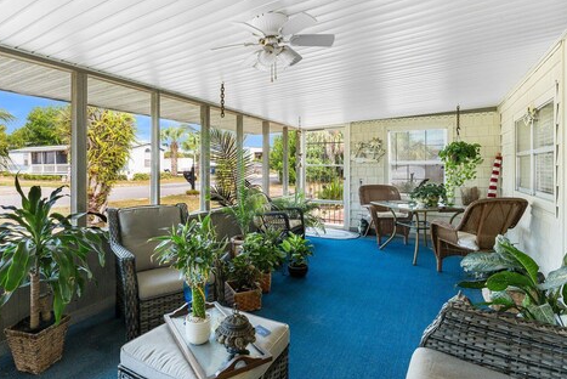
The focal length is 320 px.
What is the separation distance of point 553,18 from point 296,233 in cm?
361

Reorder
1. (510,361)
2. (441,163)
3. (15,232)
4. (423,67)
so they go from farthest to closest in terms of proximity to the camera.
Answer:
(441,163), (423,67), (15,232), (510,361)

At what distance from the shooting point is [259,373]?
4.94 ft

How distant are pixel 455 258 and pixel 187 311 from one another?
4413 millimetres

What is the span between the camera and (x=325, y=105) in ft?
16.0

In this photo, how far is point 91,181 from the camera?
3.07 m

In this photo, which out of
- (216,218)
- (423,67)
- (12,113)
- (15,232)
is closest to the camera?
(15,232)

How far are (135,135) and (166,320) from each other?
245 centimetres

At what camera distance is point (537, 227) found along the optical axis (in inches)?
146

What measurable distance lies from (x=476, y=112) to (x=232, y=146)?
4.13 meters

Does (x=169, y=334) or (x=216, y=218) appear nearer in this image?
(x=169, y=334)

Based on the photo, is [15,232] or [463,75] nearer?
[15,232]

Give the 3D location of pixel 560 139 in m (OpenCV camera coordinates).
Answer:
(2.29, -0.43, 2.91)

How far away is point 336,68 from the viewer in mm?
3172

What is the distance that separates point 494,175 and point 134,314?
5.53 metres

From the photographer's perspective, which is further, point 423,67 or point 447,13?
point 423,67

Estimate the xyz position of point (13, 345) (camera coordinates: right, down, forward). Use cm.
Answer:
(-180, 104, 202)

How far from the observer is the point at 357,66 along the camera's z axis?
10.3 ft

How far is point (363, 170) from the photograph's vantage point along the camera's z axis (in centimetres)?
661

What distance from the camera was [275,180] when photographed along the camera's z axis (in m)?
6.68

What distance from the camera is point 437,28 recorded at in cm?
236

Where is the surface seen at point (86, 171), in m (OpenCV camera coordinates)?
(-1.91, -0.17, 2.95)

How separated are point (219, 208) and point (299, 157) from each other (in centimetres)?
284
